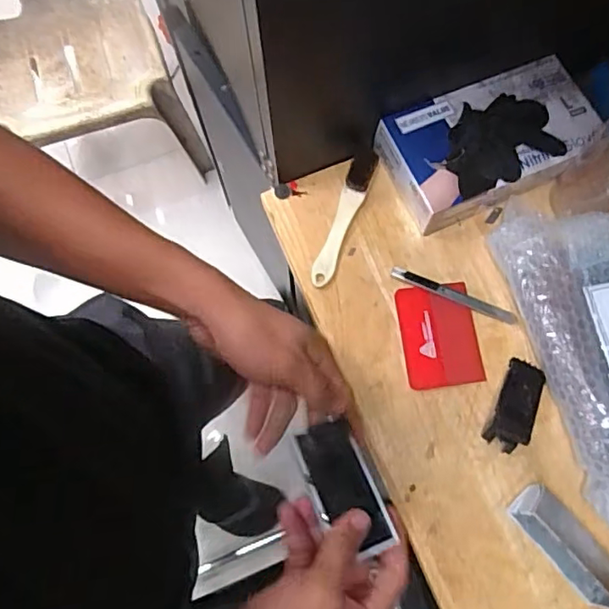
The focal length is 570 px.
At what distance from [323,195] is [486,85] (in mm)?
215

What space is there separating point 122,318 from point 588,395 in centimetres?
46.6

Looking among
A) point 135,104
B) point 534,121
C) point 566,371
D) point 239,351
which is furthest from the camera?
point 135,104

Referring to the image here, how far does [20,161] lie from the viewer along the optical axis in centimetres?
38.6

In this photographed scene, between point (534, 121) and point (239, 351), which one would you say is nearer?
point (239, 351)

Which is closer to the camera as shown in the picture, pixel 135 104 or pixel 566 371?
pixel 566 371

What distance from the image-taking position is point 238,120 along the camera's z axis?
2.439ft

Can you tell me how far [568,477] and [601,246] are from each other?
0.221 m

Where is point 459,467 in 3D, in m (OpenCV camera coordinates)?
(0.145, 0.146, 0.545)

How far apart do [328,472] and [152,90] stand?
101.2 cm

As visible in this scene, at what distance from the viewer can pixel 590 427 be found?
19.80 inches

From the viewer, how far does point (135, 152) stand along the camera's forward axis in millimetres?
1560

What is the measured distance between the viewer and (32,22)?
1.269 metres

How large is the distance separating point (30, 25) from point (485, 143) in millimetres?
1189

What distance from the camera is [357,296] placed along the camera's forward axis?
1.927 ft

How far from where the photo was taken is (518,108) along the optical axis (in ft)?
1.878

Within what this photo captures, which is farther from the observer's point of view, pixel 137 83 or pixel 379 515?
pixel 137 83

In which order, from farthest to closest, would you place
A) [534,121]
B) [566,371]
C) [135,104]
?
[135,104], [534,121], [566,371]

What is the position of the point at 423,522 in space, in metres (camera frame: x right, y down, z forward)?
(0.107, 0.188, 0.534)

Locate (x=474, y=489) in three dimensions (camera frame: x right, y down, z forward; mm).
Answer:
(157, 164, 540)

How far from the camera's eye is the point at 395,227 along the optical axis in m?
0.601

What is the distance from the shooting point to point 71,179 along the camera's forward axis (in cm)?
40.2

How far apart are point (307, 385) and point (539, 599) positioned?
11.49 inches
